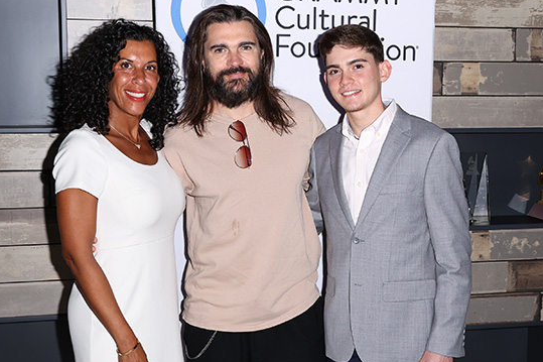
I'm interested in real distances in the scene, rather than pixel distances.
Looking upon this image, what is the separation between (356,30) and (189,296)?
99 cm

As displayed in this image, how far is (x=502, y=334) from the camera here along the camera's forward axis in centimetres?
310

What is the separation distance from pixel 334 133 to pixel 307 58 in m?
0.47

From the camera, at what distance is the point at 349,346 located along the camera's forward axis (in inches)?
75.4

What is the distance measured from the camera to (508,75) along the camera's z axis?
8.69ft

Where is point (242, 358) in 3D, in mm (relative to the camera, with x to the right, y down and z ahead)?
(-90, 553, 1968)

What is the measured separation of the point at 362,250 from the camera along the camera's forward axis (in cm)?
186

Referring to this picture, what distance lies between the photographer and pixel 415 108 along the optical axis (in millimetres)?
2439

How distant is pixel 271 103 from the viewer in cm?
208

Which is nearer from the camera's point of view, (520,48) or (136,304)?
(136,304)

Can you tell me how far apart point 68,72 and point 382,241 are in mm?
1085

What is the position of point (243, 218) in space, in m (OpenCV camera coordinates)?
(-0.09, 0.12, 1.94)

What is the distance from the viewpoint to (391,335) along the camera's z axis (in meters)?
1.85

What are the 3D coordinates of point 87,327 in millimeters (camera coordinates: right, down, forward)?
(-510, 404, 1768)

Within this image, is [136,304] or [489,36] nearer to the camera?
[136,304]

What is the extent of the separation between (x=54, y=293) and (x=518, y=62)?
216cm

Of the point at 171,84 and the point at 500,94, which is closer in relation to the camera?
the point at 171,84

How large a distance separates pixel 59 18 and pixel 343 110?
1.15 meters

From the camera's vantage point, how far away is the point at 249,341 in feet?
6.46

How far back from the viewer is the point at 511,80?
8.71 feet

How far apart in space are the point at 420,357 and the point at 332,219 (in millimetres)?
489
